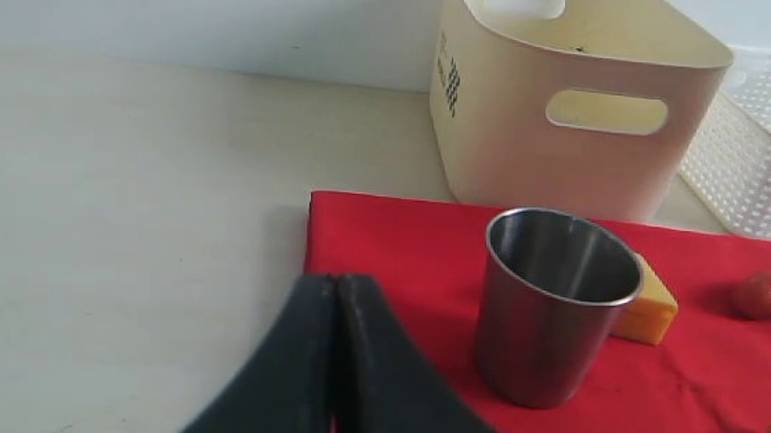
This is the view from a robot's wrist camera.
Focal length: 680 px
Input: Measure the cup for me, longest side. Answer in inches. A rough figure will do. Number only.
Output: 4
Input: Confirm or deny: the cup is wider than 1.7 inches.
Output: yes
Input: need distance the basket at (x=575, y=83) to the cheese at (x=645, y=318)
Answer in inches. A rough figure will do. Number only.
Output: 6
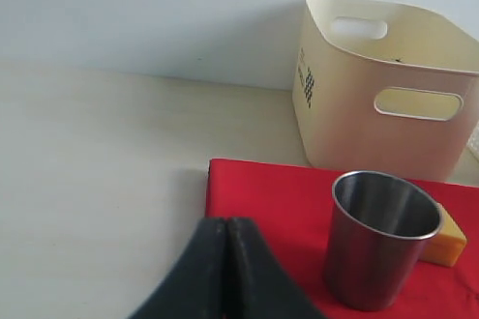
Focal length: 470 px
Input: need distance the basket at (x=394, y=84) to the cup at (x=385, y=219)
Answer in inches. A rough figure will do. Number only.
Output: 5
